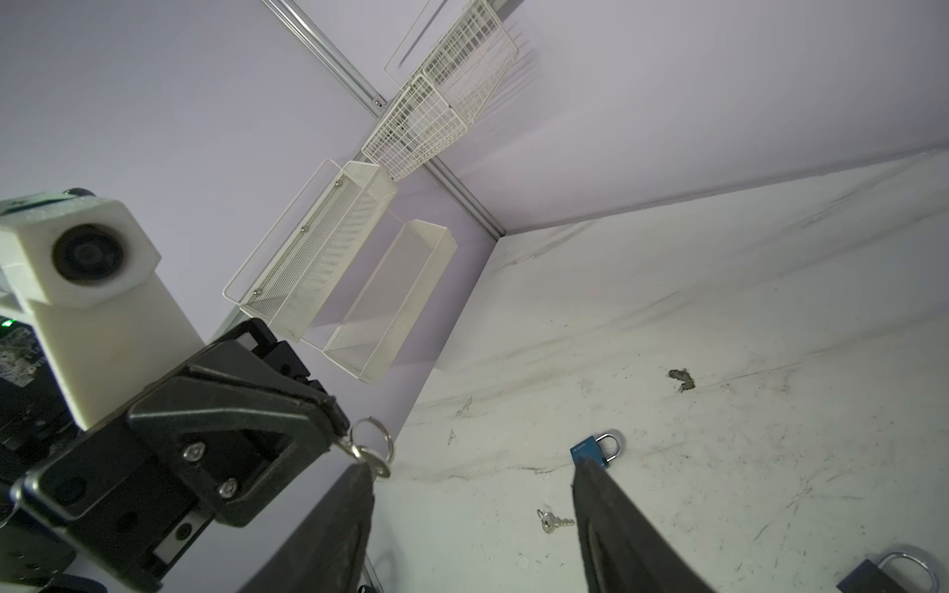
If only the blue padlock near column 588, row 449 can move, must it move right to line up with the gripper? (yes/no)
No.
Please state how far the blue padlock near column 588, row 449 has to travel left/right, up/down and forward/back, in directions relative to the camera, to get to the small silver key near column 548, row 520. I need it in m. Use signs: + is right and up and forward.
(-0.048, -0.081, 0.001)
